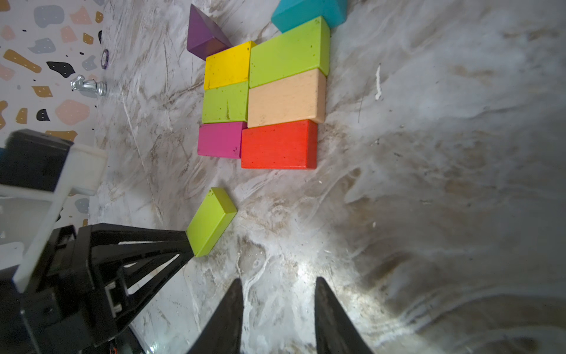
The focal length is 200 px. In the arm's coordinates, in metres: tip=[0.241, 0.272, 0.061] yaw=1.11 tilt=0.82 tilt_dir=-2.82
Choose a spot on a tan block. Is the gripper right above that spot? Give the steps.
Tan block: pixel (287, 100)
Spot straight below the gripper: (321, 263)
Gap right in the picture ≈ -0.015 m
Gap up in the picture ≈ 0.102 m
Picture right, in the arm's axes = (cos(yaw), sin(yaw)) = (cos(1.11), sin(1.11)) = (0.445, 0.896)
Picture up, in the arm's axes = (-sin(yaw), cos(yaw)) = (-0.896, 0.445)
Move = gap right · picture right + gap up · picture up = -0.015 · (0.445, 0.896) + 0.102 · (-0.896, 0.445) = (-0.098, 0.032) m
Target = tip + move = (0.241, 0.272) + (-0.098, 0.032) = (0.143, 0.304) m
Length of the move = √((-0.098)² + 0.032²) = 0.103 m
Lined up (within 0.02 m)? 0.103 ≥ 0.02, so no
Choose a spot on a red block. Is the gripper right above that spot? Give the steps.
Red block: pixel (280, 146)
Spot straight below the gripper: (321, 263)
Gap right in the picture ≈ -0.022 m
Gap up in the picture ≈ 0.073 m
Picture right, in the arm's axes = (cos(yaw), sin(yaw)) = (cos(1.11), sin(1.11)) = (0.445, 0.896)
Picture up, in the arm's axes = (-sin(yaw), cos(yaw)) = (-0.896, 0.445)
Move = gap right · picture right + gap up · picture up = -0.022 · (0.445, 0.896) + 0.073 · (-0.896, 0.445) = (-0.075, 0.013) m
Target = tip + move = (0.241, 0.272) + (-0.075, 0.013) = (0.166, 0.285) m
Length of the move = √((-0.075)² + 0.013²) = 0.076 m
Lined up (within 0.02 m)? 0.076 ≥ 0.02, so no
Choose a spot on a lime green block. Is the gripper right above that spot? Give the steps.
Lime green block: pixel (217, 210)
Spot straight below the gripper: (321, 263)
Gap right in the picture ≈ -0.090 m
Gap up in the picture ≈ 0.029 m
Picture right, in the arm's axes = (cos(yaw), sin(yaw)) = (cos(1.11), sin(1.11)) = (0.445, 0.896)
Picture up, in the arm's axes = (-sin(yaw), cos(yaw)) = (-0.896, 0.445)
Move = gap right · picture right + gap up · picture up = -0.090 · (0.445, 0.896) + 0.029 · (-0.896, 0.445) = (-0.066, -0.068) m
Target = tip + move = (0.241, 0.272) + (-0.066, -0.068) = (0.175, 0.204) m
Length of the move = √((-0.066)² + (-0.068)²) = 0.095 m
Lined up (within 0.02 m)? 0.095 ≥ 0.02, so no
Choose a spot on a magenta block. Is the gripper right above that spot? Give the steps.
Magenta block: pixel (219, 135)
Spot straight below the gripper: (321, 263)
Gap right in the picture ≈ -0.087 m
Gap up in the picture ≈ 0.090 m
Picture right, in the arm's axes = (cos(yaw), sin(yaw)) = (cos(1.11), sin(1.11)) = (0.445, 0.896)
Picture up, in the arm's axes = (-sin(yaw), cos(yaw)) = (-0.896, 0.445)
Move = gap right · picture right + gap up · picture up = -0.087 · (0.445, 0.896) + 0.090 · (-0.896, 0.445) = (-0.119, -0.038) m
Target = tip + move = (0.241, 0.272) + (-0.119, -0.038) = (0.122, 0.234) m
Length of the move = √((-0.119)² + (-0.038)²) = 0.125 m
Lined up (within 0.02 m)? 0.125 ≥ 0.02, so no
